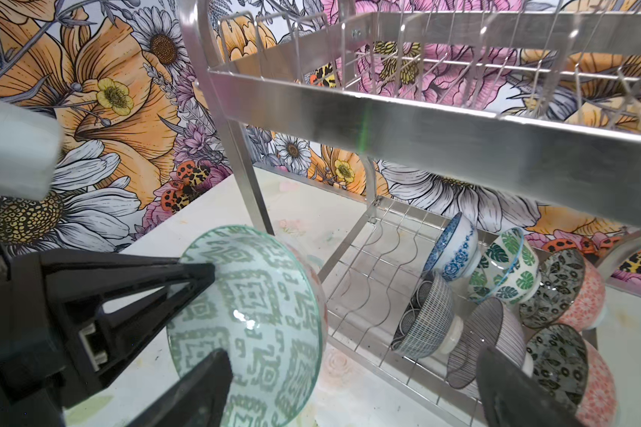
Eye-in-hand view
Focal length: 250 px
**Question:** Does the blue floral bowl at (455, 256) lie closer than 500 millimetres to the tips of the claw?
**Answer:** yep

**Question:** Find the depth of the grey-green patterned bowl at (255, 314). Answer in millimetres. Answer in a sentence.
**Answer:** The grey-green patterned bowl at (255, 314) lies at roughly 203 millimetres from the camera.

**Question:** The grey-green patterned bowl at (255, 314) is to the right of the end effector, true?
**Answer:** nope

